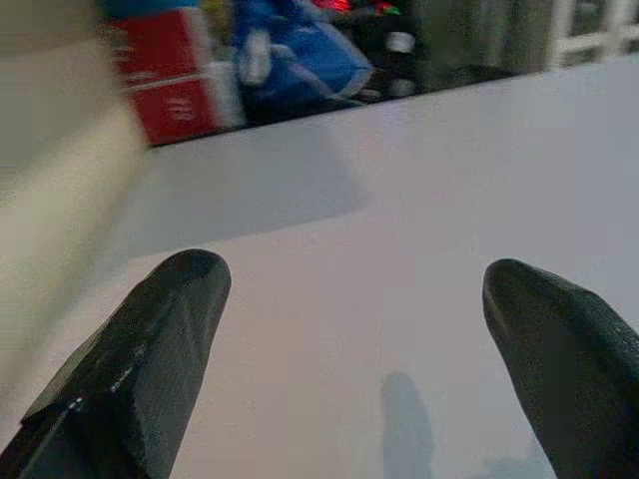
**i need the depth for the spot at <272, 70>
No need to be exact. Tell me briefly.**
0.77 m from the camera.

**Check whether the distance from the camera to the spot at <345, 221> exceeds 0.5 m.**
No

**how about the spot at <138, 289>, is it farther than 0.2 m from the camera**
No

